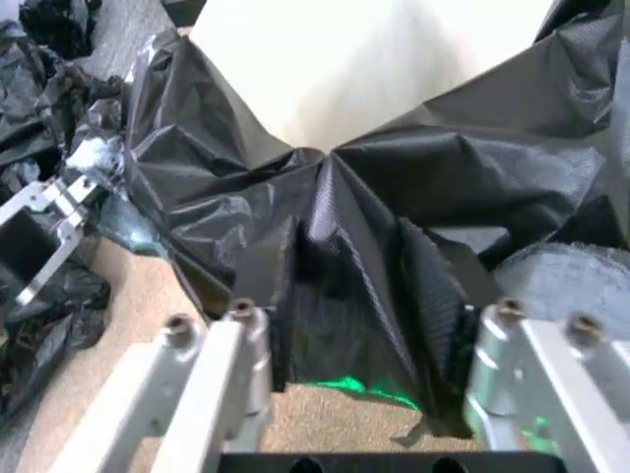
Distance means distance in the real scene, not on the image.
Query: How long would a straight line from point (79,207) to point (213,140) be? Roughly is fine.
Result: Approx. 127 millimetres.
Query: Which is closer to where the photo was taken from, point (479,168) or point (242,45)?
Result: Point (479,168).
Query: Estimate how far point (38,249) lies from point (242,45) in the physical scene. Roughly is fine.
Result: Approx. 189 millimetres.
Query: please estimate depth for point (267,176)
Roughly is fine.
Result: Approx. 137 millimetres.
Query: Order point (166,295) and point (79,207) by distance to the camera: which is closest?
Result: Point (79,207).
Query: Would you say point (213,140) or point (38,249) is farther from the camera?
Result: Point (38,249).
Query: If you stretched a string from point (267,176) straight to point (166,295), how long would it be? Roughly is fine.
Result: Approx. 455 millimetres.
